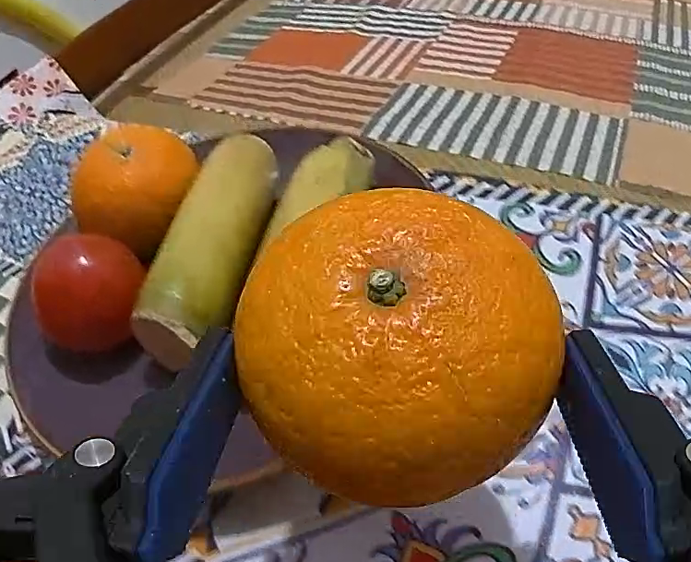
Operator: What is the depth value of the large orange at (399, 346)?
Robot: Close to 3.7 in.
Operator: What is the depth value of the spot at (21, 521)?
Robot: Close to 2.8 in.
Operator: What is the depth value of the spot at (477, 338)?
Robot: Close to 3.8 in.
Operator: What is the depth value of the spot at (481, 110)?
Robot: Close to 25.1 in.
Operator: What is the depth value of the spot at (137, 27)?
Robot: Close to 33.4 in.
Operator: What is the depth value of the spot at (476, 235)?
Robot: Close to 4.2 in.
